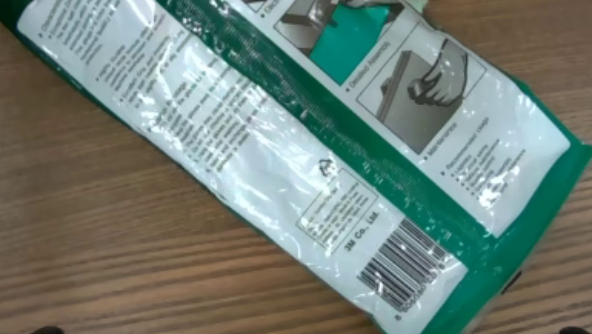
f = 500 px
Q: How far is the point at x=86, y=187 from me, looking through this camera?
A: 25.0 cm.
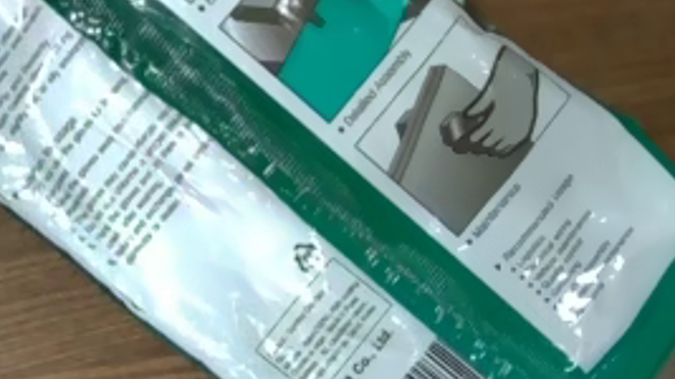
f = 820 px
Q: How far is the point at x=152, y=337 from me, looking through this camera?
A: 24.8 cm.
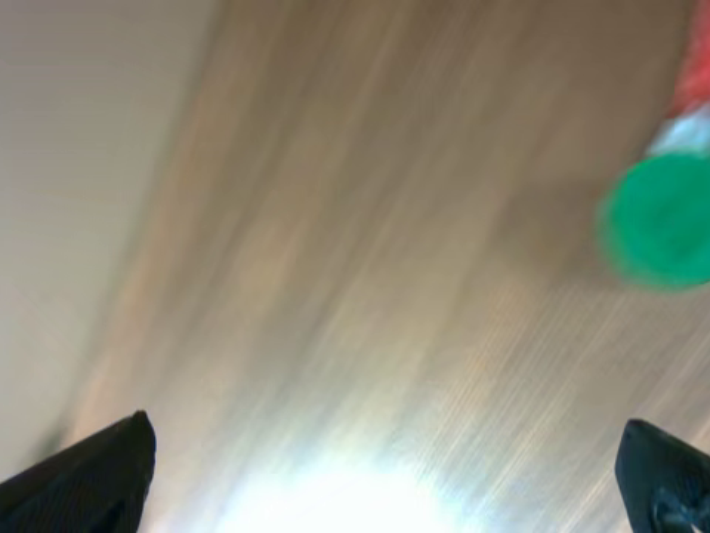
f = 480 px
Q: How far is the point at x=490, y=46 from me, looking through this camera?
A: 34.0 cm.
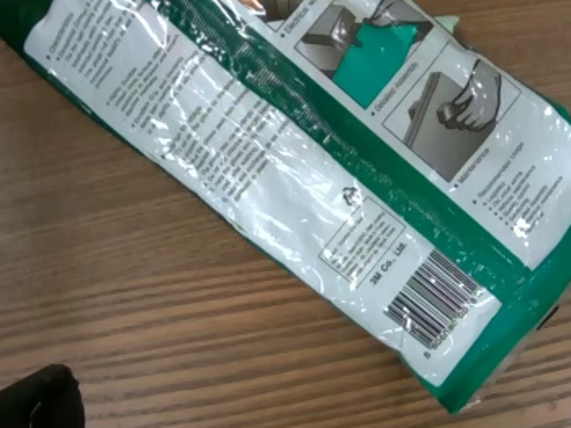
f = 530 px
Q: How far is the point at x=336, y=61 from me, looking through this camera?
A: 21.4 cm.
